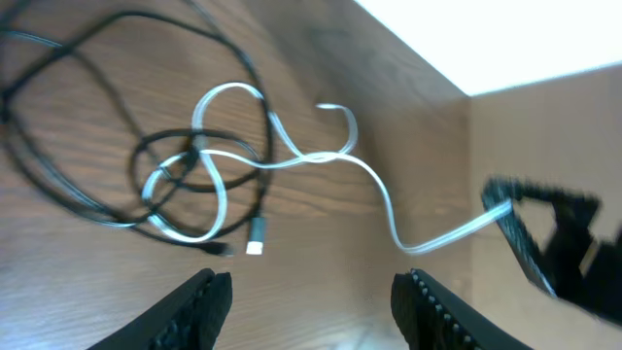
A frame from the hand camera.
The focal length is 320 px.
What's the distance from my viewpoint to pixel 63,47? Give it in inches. 9.1
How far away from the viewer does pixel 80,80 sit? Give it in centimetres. 23.8
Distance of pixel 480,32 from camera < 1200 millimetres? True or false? true
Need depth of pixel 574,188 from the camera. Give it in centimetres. 74.7
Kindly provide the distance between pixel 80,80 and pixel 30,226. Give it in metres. 0.111
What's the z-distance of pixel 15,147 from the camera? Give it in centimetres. 21.0
